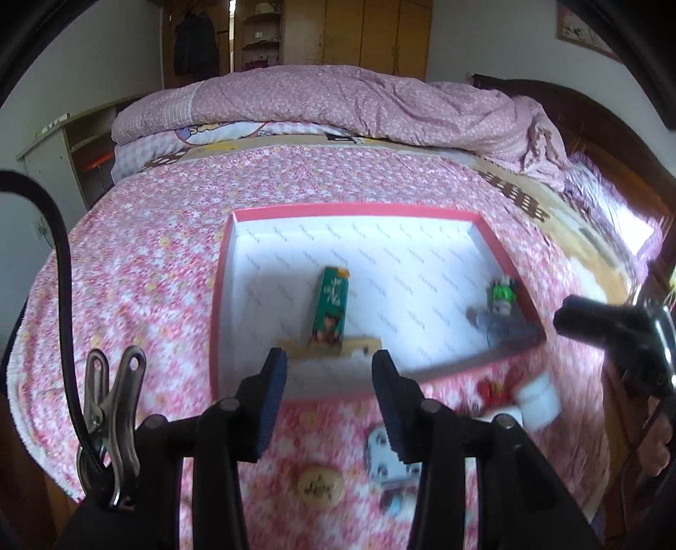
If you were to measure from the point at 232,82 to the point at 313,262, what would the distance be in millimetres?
715

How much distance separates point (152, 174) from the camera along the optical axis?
0.40 metres

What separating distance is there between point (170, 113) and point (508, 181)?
1.01 m

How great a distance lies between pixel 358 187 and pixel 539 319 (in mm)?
303

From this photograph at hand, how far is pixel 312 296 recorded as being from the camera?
0.21 meters

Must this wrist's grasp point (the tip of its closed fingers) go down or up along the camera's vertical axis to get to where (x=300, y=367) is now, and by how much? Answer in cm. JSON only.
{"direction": "down", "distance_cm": 2.1}

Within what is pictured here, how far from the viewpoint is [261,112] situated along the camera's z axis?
1.860 feet

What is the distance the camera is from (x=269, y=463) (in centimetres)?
14.2

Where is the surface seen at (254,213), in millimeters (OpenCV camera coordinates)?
(-69, -72, 232)

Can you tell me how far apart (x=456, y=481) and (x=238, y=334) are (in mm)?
177

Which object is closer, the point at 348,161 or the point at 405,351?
the point at 405,351

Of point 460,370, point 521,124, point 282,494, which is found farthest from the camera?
point 521,124

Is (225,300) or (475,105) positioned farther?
(475,105)

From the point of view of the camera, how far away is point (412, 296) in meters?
0.23

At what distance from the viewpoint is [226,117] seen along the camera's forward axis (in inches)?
21.72

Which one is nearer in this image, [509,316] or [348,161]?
[509,316]

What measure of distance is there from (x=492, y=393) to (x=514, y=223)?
325 mm

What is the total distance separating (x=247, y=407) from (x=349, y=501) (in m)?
0.12

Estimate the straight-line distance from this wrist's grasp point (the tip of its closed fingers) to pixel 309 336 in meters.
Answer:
0.07

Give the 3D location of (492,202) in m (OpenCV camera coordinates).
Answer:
(0.322, -0.170, 0.409)

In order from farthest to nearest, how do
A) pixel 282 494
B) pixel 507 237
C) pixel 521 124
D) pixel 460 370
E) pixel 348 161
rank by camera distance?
pixel 521 124, pixel 348 161, pixel 507 237, pixel 460 370, pixel 282 494

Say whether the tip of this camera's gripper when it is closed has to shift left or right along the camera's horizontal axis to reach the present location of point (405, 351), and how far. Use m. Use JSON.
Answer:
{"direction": "right", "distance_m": 0.062}

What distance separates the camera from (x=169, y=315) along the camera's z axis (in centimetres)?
19.4

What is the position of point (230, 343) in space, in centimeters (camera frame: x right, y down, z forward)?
(-7.3, 4.1, 18.4)

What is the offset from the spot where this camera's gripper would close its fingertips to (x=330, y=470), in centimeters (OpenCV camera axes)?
(0.2, 8.3, 0.9)

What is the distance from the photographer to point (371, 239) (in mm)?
261

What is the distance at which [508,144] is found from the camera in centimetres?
63.2
